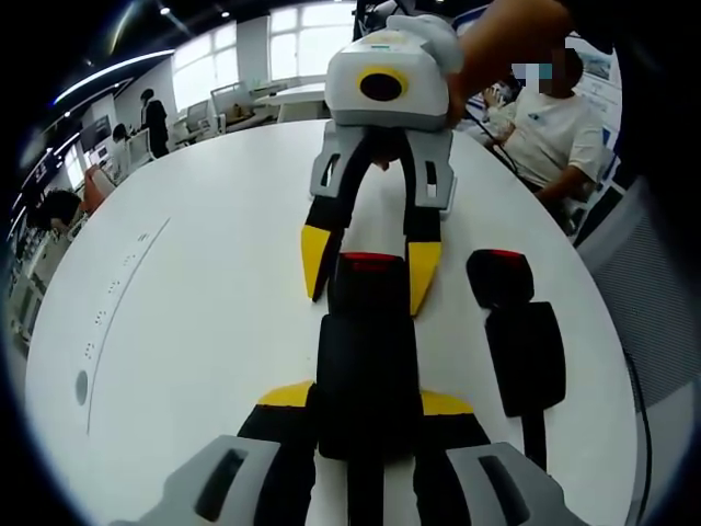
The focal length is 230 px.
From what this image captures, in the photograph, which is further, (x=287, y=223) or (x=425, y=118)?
(x=287, y=223)

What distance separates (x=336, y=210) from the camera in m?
0.153

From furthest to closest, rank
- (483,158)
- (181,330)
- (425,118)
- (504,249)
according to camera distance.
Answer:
(483,158), (504,249), (181,330), (425,118)

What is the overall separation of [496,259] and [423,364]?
0.098 meters

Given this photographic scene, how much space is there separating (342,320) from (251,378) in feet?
0.229

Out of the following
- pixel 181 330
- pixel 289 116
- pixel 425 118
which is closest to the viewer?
pixel 425 118

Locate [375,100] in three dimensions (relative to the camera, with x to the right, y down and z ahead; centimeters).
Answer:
(0.8, -11.4, 11.1)

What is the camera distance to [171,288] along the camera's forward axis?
161mm

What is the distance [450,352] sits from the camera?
0.466ft

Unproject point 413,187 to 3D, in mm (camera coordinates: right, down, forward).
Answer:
(35, -65, 146)

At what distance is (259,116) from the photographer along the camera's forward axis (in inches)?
69.31

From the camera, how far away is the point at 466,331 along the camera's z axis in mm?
151

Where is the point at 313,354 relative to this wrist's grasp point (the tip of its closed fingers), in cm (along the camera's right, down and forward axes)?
(-3.3, -1.5, 2.3)

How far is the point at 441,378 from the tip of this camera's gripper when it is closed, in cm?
4.9

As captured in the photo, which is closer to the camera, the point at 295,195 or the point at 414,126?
the point at 414,126

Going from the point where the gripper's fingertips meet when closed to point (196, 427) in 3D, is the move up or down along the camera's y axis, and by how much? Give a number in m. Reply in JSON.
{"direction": "down", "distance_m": 0.031}

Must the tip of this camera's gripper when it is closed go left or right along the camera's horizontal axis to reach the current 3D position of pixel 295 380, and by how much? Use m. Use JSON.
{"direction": "left", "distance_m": 0.043}

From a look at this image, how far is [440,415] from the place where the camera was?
78 millimetres

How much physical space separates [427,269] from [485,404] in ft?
0.319

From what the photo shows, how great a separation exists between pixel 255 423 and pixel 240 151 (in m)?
0.478

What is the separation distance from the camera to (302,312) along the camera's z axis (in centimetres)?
15.6

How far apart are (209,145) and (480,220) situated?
2.099ft

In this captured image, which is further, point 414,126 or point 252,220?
point 252,220

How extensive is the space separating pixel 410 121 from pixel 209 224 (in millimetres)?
226

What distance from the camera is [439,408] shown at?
0.272 ft

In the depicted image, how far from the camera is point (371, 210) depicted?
0.232 meters

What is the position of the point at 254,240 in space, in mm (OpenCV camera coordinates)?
(-100, -41, 199)
